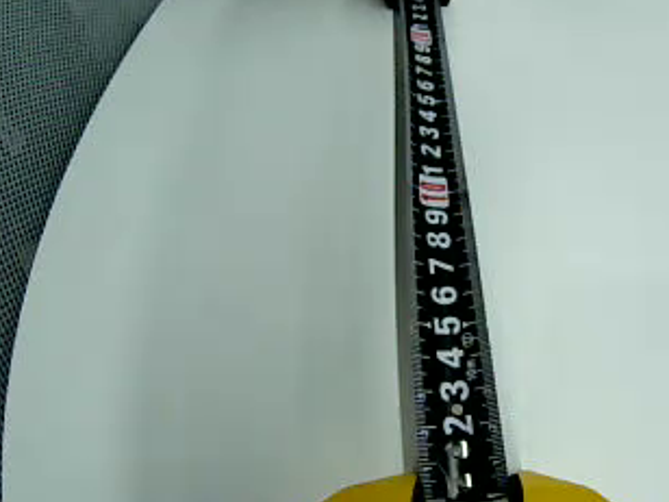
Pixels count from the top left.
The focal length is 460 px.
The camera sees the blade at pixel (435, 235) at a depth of 154 millimeters.
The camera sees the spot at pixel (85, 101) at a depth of 282 millimeters.
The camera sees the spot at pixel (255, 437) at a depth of 145 millimeters.
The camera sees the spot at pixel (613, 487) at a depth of 111 millimeters.
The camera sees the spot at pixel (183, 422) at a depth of 152 millimeters.
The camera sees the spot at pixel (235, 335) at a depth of 163 millimeters.
